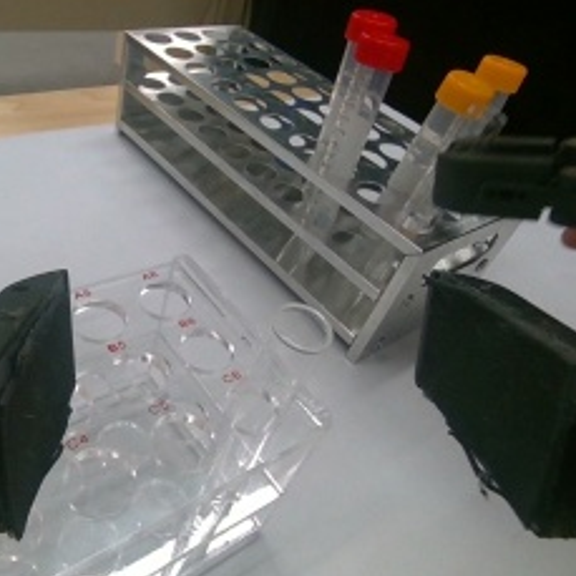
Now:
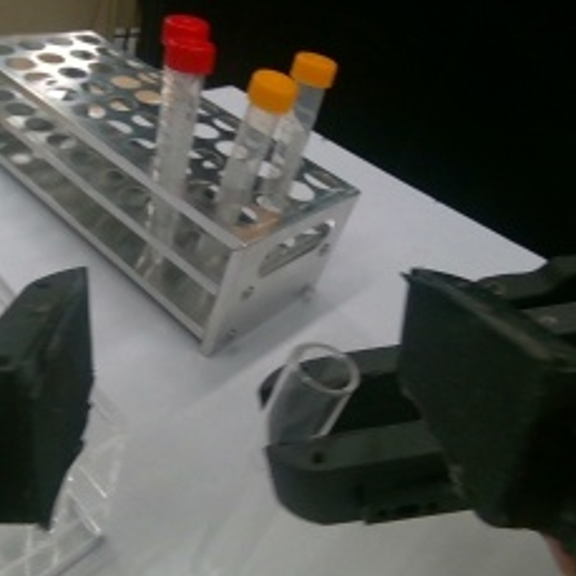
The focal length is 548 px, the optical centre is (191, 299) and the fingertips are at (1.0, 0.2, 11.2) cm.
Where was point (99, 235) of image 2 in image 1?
[244, 228]
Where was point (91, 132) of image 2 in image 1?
[254, 123]
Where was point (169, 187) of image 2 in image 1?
[337, 185]
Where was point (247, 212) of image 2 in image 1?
[420, 217]
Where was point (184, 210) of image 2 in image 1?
[354, 209]
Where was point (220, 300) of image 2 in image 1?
[380, 304]
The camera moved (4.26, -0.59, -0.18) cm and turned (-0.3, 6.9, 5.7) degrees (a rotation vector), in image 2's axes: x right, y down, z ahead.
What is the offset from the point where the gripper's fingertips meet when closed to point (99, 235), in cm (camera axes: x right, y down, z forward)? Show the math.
In image 1: (244, 228)
Lens distortion: small
With the camera's turn undone = (244, 228) rotated by (0.3, -6.9, -5.7) degrees = (171, 224)
Parallax in x = 171 - 99 = 72 px
Pixels from centre = 171 - 191 = -20 px
Depth = (focal length · move right - pixels from centre · move ahead) / parallax = (548 · 4.26 - (-20) · (-0.18)) / 72 = (2334.48 - 3.6) / 72 = 2330.88 / 72 = 32.4 cm
Right of the camera = (x - centre x) · depth / focal length = (99 - 191) · 32.4 / 548 = -5.4 cm
Down from the camera = (y - centre y) · depth / focal length = (235 - 299) · 32.4 / 548 = -3.8 cm
Offset = (right, down, depth) - fingertips = (-5.4, -3.8, 32.4) - (1.0, 0.2, 11.2) = (-6.4, -4.0, 21.2) cm
Between the fingers? no
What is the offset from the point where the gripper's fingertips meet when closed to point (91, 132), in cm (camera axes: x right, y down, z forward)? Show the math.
In image 1: (254, 123)
Lens distortion: small
With the camera's turn undone = (254, 123) rotated by (0.3, -6.9, -5.7) degrees = (170, 119)
Parallax in x = 170 - 91 = 79 px
Pixels from centre = 170 - 191 = -21 px
Depth = (focal length · move right - pixels from centre · move ahead) / parallax = (548 · 4.26 - (-21) · (-0.18)) / 79 = (2334.48 - 3.78) / 79 = 2330.7 / 79 = 29.5 cm
Right of the camera = (x - centre x) · depth / focal length = (91 - 191) · 29.5 / 548 = -5.4 cm
Down from the camera = (y - centre y) · depth / focal length = (132 - 299) · 29.5 / 548 = -9.0 cm
Offset = (right, down, depth) - fingertips = (-5.4, -9.0, 29.5) - (1.0, 0.2, 11.2) = (-6.4, -9.2, 18.3) cm
Between the fingers? no
